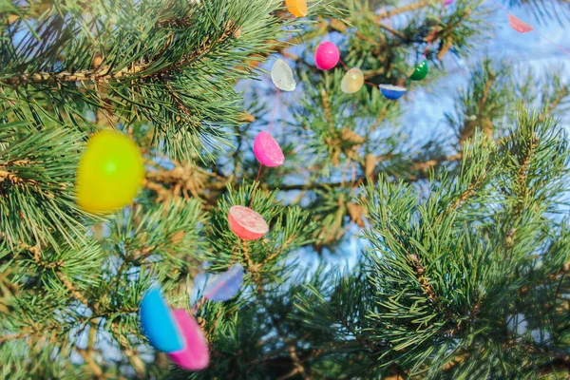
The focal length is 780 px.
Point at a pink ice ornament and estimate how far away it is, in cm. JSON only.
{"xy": [192, 343], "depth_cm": 60.0}
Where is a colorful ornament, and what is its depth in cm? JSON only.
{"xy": [108, 173], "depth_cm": 50.5}
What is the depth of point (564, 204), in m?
0.72
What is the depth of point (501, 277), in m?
0.59
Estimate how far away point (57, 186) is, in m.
0.53
